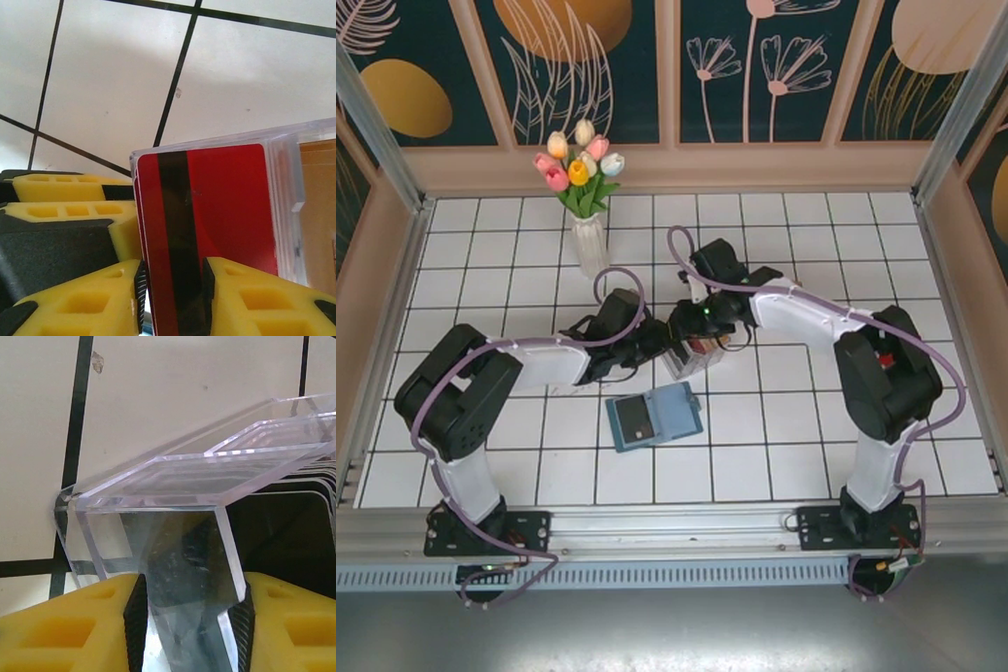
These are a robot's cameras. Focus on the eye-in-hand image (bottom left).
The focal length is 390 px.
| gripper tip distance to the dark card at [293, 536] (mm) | 29 |
